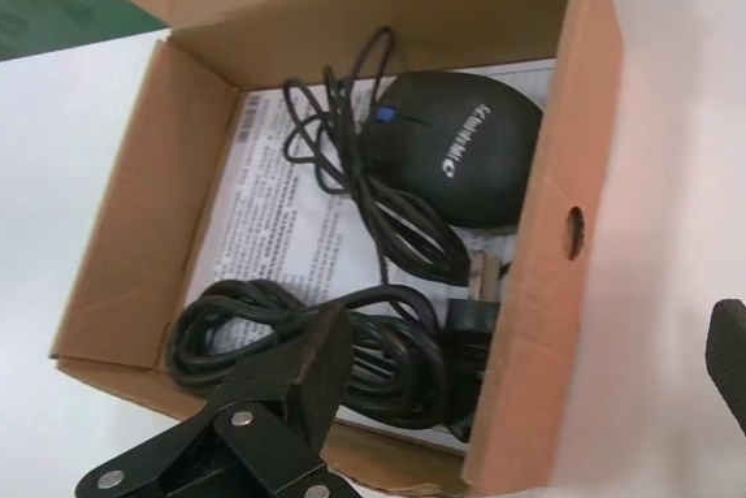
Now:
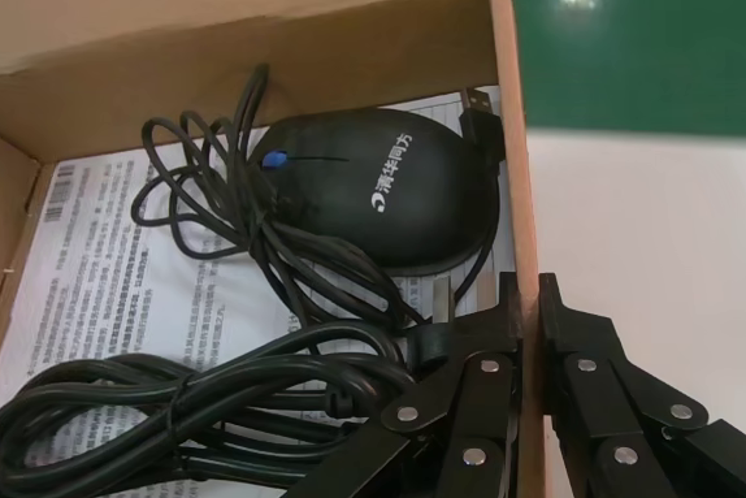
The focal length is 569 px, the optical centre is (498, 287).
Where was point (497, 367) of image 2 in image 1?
on the gripper
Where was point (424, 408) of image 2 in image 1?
on the gripper
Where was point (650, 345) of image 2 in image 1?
out of view
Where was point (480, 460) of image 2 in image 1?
on the gripper
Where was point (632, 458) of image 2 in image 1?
on the gripper
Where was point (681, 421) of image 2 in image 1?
on the gripper
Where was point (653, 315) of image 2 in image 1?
out of view
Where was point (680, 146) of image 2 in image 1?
out of view
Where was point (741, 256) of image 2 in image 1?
out of view
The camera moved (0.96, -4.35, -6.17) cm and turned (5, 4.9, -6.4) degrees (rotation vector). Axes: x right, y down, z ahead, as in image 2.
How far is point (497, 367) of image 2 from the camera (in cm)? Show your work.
Same point in image 1: it moves with the camera, so can't triangulate
Depth by eye ~ 11.5 cm
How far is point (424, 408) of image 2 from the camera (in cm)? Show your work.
Same point in image 1: it moves with the camera, so can't triangulate
Depth by eye ~ 10.2 cm
